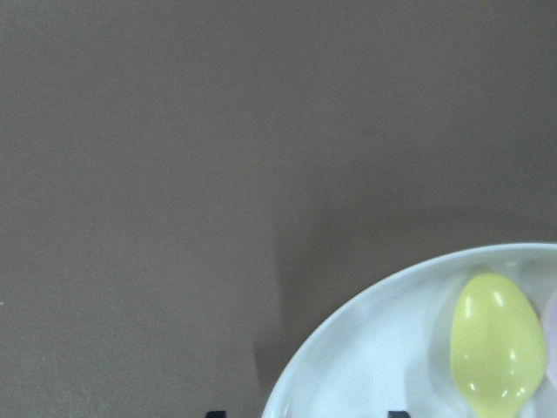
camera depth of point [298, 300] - 167 mm
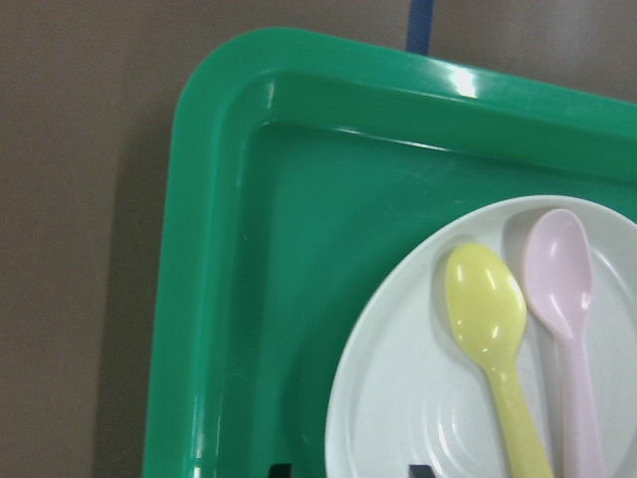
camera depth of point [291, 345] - 180 mm
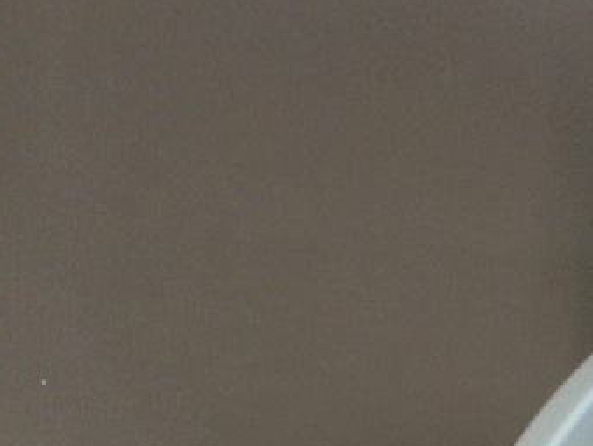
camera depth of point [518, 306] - 243 mm
